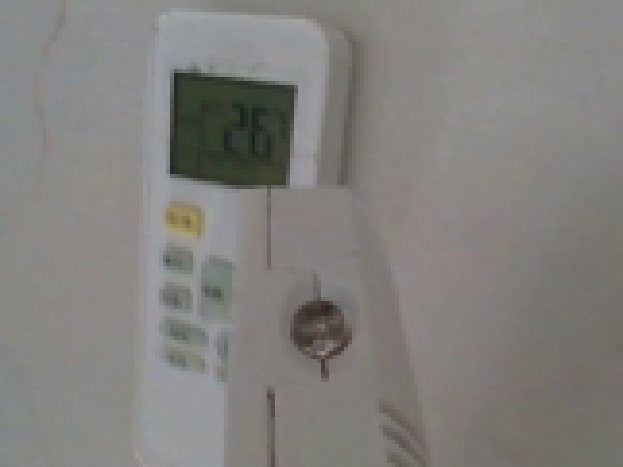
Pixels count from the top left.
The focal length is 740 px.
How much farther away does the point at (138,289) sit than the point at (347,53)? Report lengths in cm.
5.2
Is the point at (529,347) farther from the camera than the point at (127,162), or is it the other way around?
point at (127,162)
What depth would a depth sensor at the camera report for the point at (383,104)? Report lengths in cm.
18.2
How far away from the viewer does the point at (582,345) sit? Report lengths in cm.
16.2
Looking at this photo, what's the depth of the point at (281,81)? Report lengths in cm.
18.2
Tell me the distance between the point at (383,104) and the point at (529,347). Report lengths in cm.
6.7
